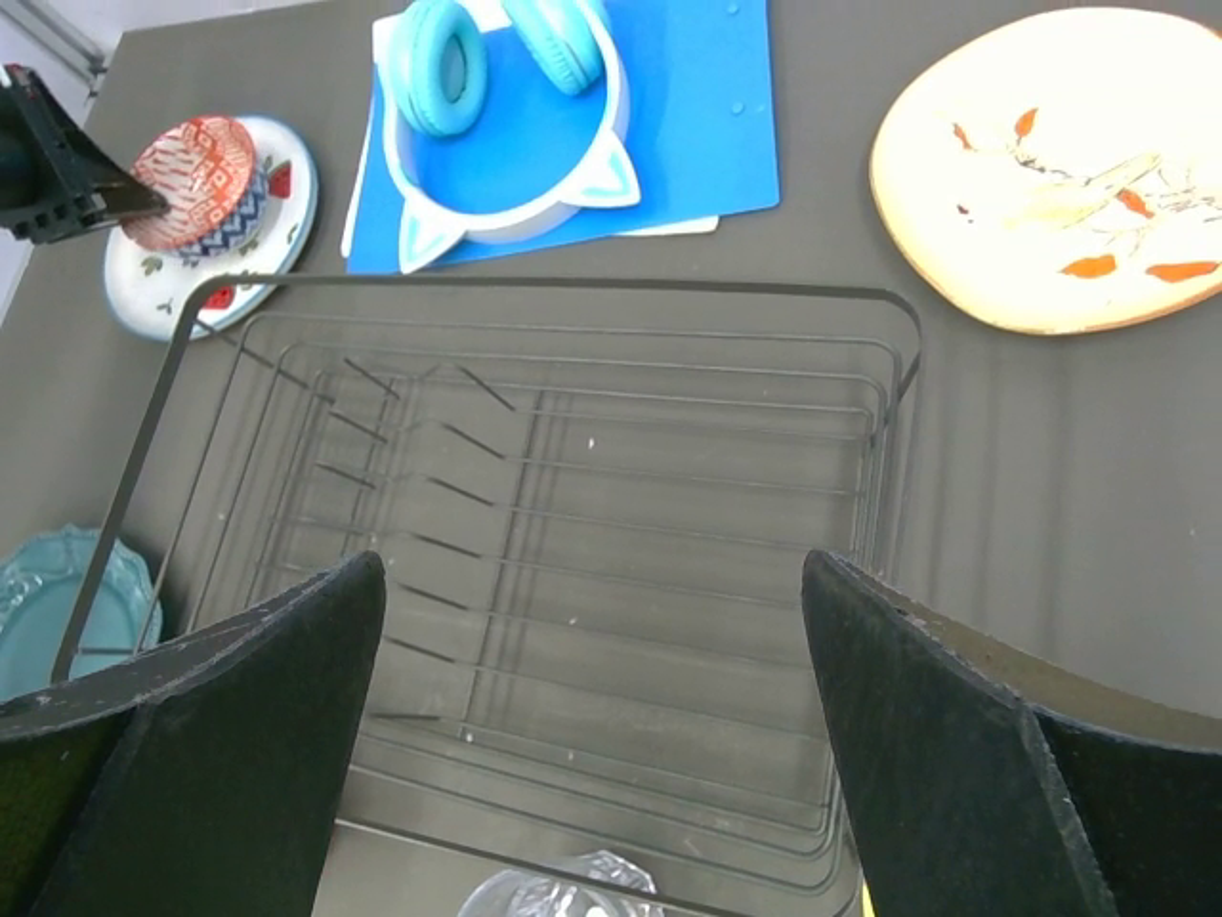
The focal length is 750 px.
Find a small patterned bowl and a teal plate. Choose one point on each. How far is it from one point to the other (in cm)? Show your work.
Small patterned bowl: at (201, 163), depth ≈ 55.2 cm
Teal plate: at (44, 572), depth ≈ 53.8 cm
Difference across the image ≈ 32.1 cm
Depth difference = 55.2 - 53.8 = 1.4 cm
Straight-line distance = √(difference across the image² + depth difference²) = √(32.1² + 1.4²) = 32.1 cm
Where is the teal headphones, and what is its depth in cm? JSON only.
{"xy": [440, 56], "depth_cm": 50.7}
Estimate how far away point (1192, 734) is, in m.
0.064
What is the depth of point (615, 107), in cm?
47.7
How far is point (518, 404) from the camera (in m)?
0.480
